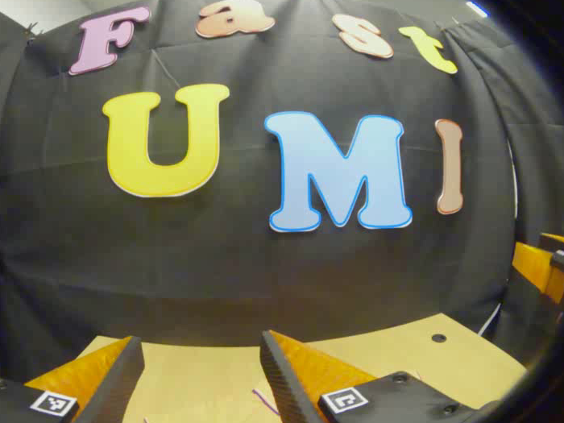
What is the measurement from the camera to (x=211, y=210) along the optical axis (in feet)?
2.085

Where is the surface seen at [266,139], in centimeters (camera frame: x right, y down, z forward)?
(-3.5, -22.3, 68.8)

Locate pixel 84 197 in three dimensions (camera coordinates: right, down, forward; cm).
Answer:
(-54.1, -5.0, 56.0)

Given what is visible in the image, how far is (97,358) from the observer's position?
0.081 metres

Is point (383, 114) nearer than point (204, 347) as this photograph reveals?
No

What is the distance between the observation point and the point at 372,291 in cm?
72.3

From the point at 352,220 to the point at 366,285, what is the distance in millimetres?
223

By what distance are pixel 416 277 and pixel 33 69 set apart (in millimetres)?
1685

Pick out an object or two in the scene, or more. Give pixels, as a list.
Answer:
- worktop (433, 359)

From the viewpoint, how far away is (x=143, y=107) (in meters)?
0.608

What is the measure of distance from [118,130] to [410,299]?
1093mm

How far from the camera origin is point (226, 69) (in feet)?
2.230

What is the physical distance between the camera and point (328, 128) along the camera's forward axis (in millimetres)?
707

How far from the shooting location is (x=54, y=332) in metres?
0.515

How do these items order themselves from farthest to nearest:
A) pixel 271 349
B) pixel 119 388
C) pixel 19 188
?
pixel 19 188 → pixel 271 349 → pixel 119 388

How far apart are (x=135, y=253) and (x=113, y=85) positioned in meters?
0.620

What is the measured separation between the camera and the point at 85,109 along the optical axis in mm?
579

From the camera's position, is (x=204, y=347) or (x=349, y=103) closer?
(x=204, y=347)
